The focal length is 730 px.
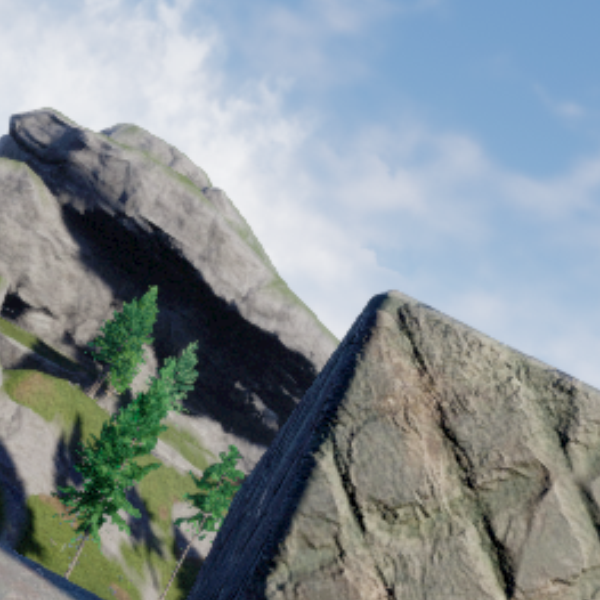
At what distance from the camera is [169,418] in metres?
75.3

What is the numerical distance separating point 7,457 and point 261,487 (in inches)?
2232

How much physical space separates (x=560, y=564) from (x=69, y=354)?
256ft

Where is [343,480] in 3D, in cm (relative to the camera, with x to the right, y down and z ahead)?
(9, 40, 170)

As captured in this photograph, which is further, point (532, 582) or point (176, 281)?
point (176, 281)

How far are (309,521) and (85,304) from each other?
78.8m

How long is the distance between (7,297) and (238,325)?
80.3ft

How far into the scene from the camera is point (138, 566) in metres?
61.9

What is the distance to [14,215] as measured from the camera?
7119 centimetres

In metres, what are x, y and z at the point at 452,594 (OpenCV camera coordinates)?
(0.32, 0.63, 1.68)

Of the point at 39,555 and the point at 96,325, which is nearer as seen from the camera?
the point at 39,555

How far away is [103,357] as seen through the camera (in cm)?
6931

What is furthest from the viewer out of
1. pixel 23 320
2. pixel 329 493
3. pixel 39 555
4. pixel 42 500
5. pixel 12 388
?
pixel 23 320

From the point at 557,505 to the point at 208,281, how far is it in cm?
7614

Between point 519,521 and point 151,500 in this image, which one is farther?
point 151,500

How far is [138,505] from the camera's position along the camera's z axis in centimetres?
6770

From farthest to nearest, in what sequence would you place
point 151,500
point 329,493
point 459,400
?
point 151,500
point 459,400
point 329,493

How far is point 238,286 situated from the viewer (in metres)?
79.0

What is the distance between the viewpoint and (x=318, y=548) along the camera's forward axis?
1.64 meters

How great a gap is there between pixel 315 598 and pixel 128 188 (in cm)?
7597

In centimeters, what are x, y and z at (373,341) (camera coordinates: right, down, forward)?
(17, 9, 181)

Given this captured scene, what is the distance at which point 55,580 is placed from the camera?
1.89m

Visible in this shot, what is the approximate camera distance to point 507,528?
1744 mm
